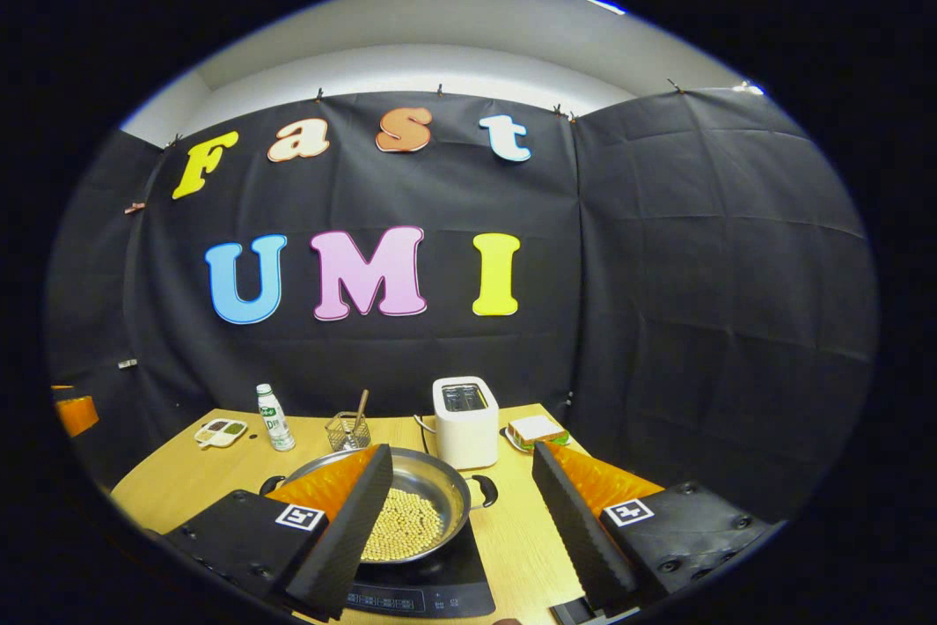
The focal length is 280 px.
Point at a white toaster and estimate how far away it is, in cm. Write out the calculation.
Position in the image: (465, 421)
Edge pixels: (436, 425), (498, 420)
Span in the image = sqrt((498 - 436)**2 + (425 - 420)**2) = 62 px
Physical span ~ 12.1 cm
Depth = focal length * physical span / span in the image = 280 * 12.1 / 62 = 54.6 cm
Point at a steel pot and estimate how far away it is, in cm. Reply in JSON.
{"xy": [410, 511], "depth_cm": 34.5}
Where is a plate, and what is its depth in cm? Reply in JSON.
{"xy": [514, 442], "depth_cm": 61.3}
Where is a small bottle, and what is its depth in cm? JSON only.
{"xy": [275, 418], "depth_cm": 54.8}
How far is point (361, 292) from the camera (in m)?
0.878
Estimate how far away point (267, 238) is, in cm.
75.9
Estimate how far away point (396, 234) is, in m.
0.896
